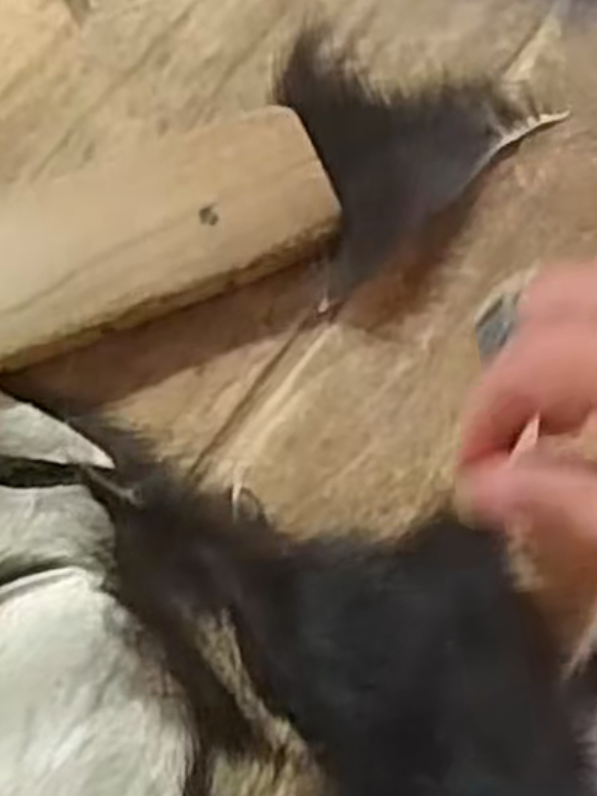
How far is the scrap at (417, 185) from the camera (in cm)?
33.9
